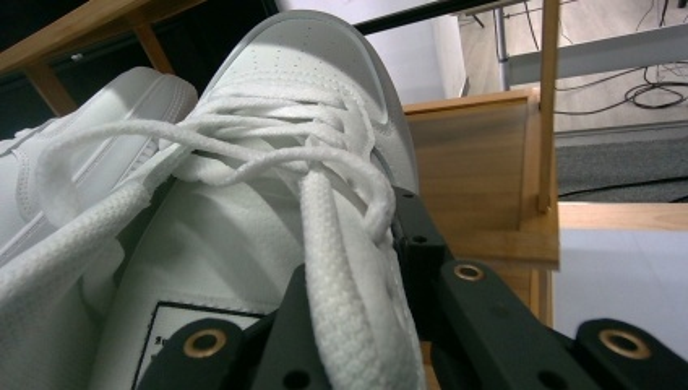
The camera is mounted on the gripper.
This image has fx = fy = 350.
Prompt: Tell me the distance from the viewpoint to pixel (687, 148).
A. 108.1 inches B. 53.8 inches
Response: B

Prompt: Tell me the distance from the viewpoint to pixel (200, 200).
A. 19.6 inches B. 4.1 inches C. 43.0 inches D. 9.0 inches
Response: B

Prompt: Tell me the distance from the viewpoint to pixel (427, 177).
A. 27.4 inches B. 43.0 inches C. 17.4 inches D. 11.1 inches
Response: D

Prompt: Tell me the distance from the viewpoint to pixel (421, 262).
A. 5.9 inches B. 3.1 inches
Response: B

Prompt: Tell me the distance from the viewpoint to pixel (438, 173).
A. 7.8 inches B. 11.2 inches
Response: B

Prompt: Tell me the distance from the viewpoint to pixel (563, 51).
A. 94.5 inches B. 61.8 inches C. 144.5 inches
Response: B

